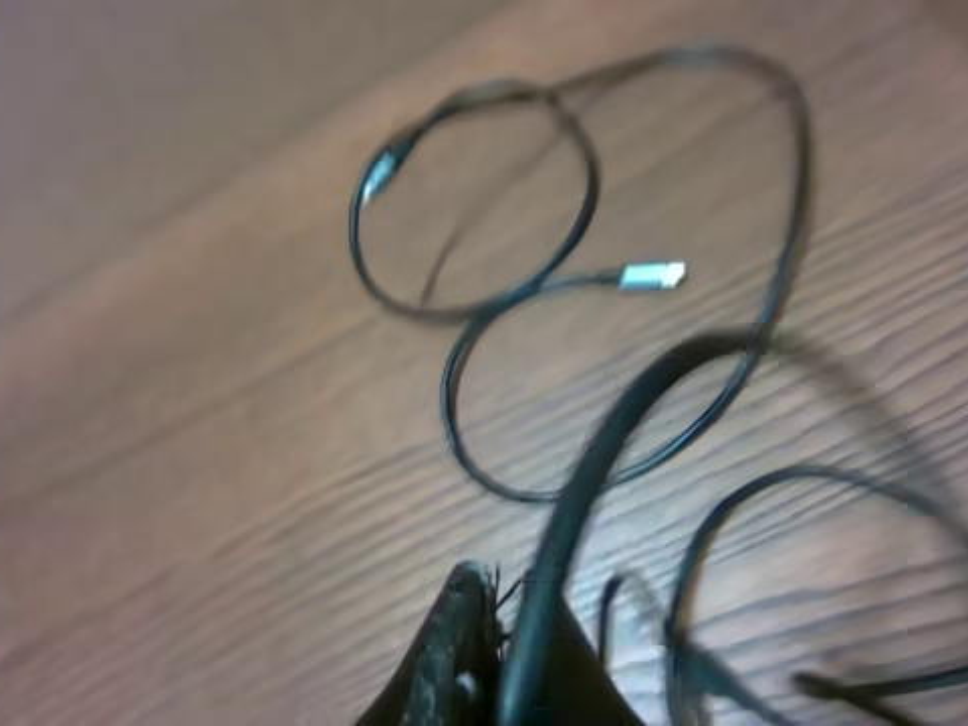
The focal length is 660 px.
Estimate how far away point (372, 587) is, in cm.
32.9
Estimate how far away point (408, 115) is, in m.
0.431
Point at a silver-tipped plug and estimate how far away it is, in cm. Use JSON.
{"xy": [652, 277], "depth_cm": 32.7}
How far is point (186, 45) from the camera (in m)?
0.392
